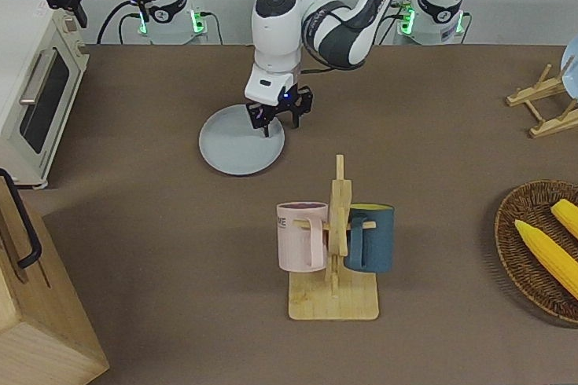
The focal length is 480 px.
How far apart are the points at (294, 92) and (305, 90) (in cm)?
6.5
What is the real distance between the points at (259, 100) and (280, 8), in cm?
17.8
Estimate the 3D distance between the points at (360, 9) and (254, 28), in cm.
18.5
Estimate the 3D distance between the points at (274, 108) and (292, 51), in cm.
17.4
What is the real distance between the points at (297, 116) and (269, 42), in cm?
26.3
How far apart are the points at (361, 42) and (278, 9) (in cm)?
15.3
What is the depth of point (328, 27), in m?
0.832
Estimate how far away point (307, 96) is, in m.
1.023
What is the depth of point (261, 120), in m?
1.041
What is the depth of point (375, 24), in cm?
84.7
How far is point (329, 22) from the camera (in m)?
0.833
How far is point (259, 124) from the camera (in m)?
1.028
